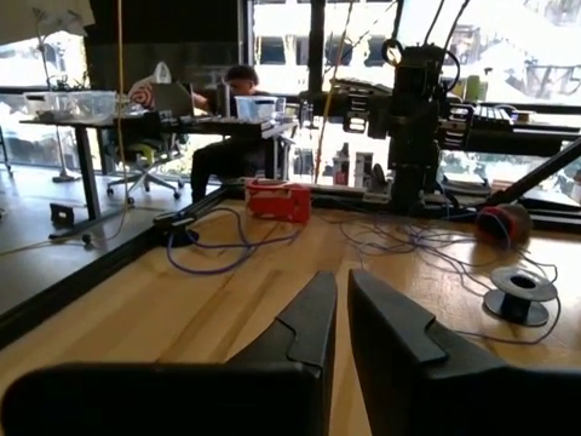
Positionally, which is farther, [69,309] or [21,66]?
[21,66]

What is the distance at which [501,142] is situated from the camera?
107.5 cm

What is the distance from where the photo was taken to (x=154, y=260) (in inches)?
21.55

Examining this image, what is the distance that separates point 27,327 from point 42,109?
2.862m

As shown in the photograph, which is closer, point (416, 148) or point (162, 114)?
point (416, 148)

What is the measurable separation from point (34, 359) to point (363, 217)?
0.559m

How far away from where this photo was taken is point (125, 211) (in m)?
3.471

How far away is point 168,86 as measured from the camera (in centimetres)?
275.3

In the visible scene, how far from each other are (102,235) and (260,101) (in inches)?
62.68

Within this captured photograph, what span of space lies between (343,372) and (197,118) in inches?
94.14

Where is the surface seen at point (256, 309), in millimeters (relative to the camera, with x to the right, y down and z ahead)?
(-38, 102, 435)

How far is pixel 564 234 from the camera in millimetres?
682

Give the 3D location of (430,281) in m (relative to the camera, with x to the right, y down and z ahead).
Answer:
(0.181, 0.082, 0.501)

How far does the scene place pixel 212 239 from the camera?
630mm

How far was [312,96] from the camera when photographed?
1217 millimetres

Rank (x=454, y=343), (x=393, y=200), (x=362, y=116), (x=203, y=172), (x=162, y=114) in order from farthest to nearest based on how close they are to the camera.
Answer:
(x=203, y=172) → (x=162, y=114) → (x=393, y=200) → (x=362, y=116) → (x=454, y=343)

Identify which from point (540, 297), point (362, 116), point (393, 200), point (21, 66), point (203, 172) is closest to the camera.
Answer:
point (540, 297)

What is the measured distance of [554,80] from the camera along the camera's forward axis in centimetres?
284.2

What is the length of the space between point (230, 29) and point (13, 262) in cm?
266.8

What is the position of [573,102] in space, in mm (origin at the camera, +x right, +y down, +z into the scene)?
(2100, -859, 2847)

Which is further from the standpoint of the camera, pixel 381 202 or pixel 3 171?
pixel 3 171

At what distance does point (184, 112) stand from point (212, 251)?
2274 mm

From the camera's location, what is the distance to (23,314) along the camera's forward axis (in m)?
0.391
